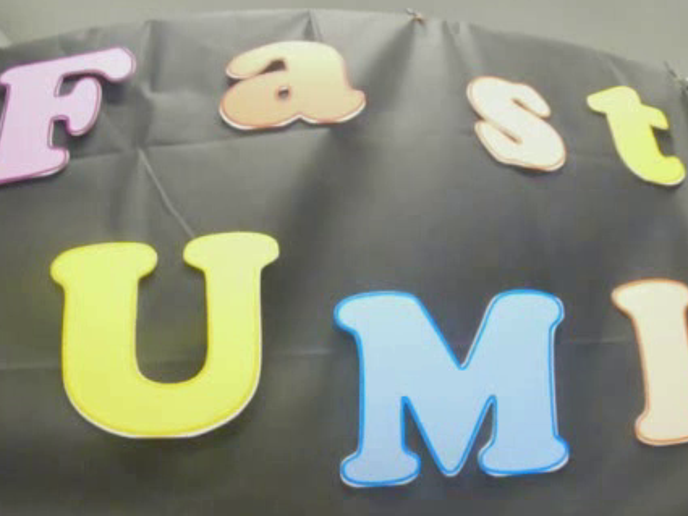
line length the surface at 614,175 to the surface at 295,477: 34.3 inches.
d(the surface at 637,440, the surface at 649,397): 3.4 inches.
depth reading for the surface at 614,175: 36.7 inches.
